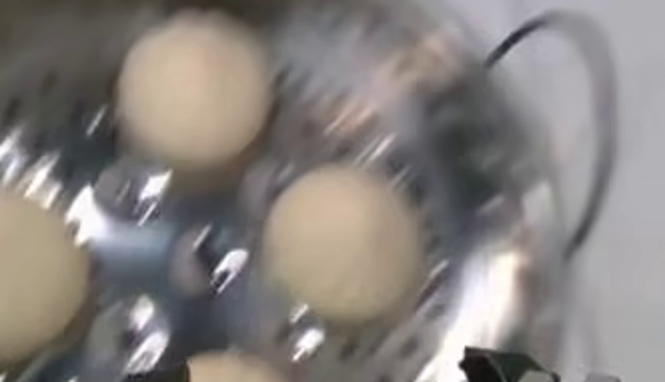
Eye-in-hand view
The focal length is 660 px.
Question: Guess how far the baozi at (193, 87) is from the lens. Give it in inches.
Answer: 11.7

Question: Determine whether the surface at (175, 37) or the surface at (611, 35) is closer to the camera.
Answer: surface at (175, 37)

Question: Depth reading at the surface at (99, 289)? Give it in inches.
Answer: 11.5

